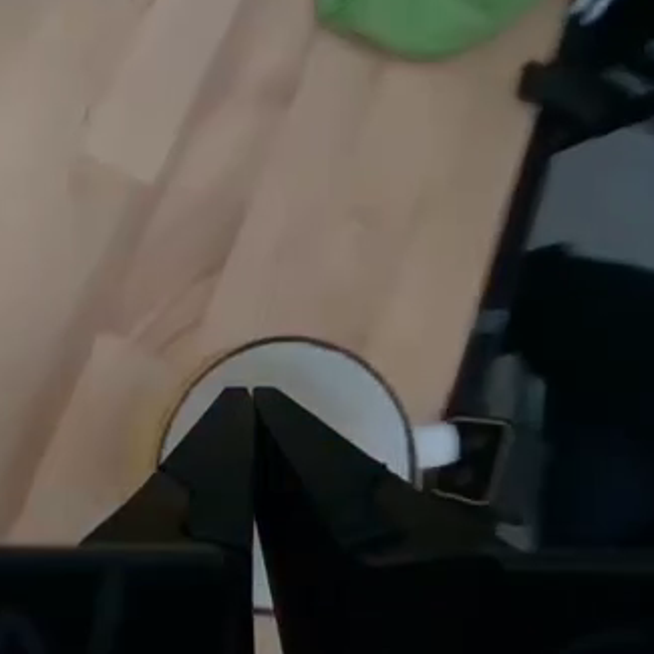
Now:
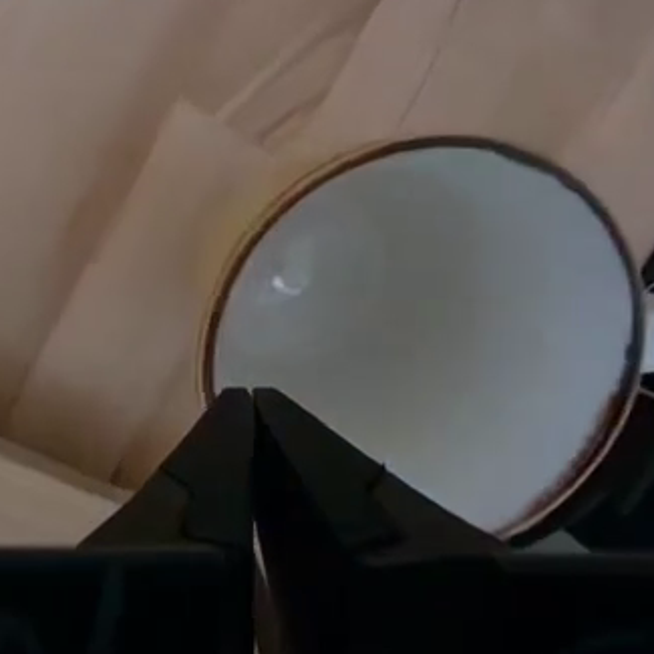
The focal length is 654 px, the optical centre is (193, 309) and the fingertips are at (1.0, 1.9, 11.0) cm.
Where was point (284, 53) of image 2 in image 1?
[171, 293]
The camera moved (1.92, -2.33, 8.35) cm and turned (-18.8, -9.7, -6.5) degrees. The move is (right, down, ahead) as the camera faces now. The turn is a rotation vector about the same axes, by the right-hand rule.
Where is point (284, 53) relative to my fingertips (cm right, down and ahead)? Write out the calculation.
Same point in image 1: (171, 293)
Lens distortion: small, but the parallax is too slight for a reliable depth
Estimated depth ≈ 23.7 cm
Right of the camera = (x − centre x) × depth ÷ focal length = (284 − 193) × 23.7 ÷ 654 = 3.3 cm
Down from the camera = (y − centre y) × depth ÷ focal length = (53 − 309) × 23.7 ÷ 654 = -9.3 cm
Offset = (right, down, depth) − fingertips = (3.3, -9.3, 23.7) − (1.0, 1.9, 11.0) = (2.3, -11.2, 12.7) cm
Between the fingers? no
